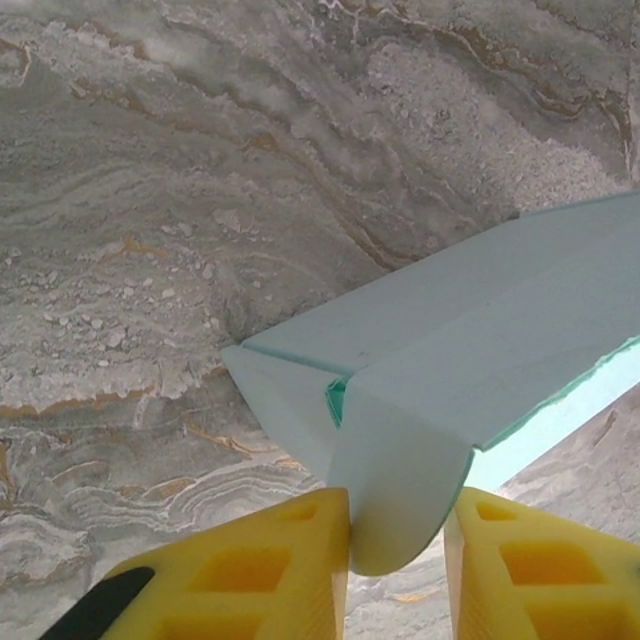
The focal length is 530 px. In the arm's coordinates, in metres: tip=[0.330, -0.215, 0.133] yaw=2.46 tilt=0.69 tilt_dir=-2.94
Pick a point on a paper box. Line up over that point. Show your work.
Paper box: at (555, 307)
Going straight down, the gripper lands at: (395, 517)
Error right in the picture ≈ 0.033 m
Error up in the picture ≈ 0.038 m
Picture right, in the arm's axes = (cos(yaw), sin(yaw)) = (cos(2.46), sin(2.46)) = (-0.777, 0.630)
Picture up, in the arm's axes = (-sin(yaw), cos(yaw)) = (-0.630, -0.777)
Move = error right × picture right + error up × picture up = 0.033 × (-0.777, 0.630) + 0.038 × (-0.630, -0.777) = (-0.050, -0.009) m
New position = tip + move = (0.330, -0.215) + (-0.050, -0.009) = (0.280, -0.224) m
Distance to move = √((-0.050)² + (-0.009)²) = 0.051 m
Lined up already (within 0.02 m)? 0.051 ≥ 0.02, so no
